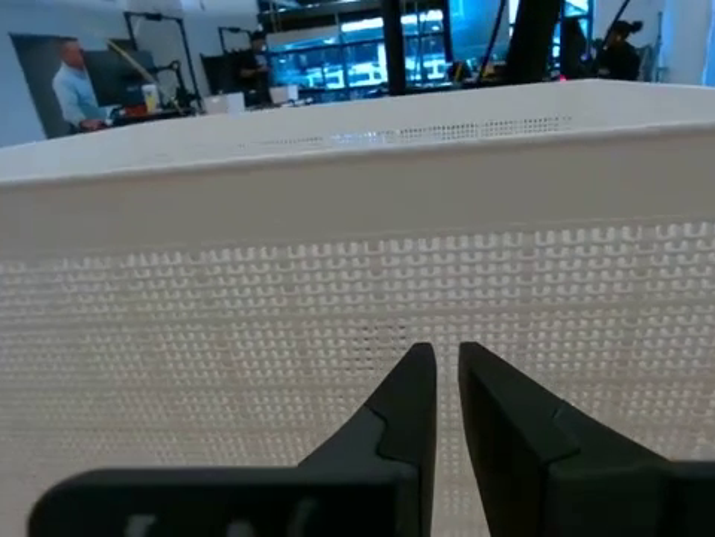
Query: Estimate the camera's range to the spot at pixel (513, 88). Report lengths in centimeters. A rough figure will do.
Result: 35 centimeters.
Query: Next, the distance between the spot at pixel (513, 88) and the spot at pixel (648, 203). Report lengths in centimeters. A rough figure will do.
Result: 27 centimeters.
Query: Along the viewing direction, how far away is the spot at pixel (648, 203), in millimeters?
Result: 112 millimeters.
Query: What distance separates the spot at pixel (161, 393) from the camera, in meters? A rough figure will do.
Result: 0.17 meters.
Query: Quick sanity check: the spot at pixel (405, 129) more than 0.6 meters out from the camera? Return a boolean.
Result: False
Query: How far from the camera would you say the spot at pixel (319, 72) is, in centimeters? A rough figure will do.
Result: 445 centimeters.
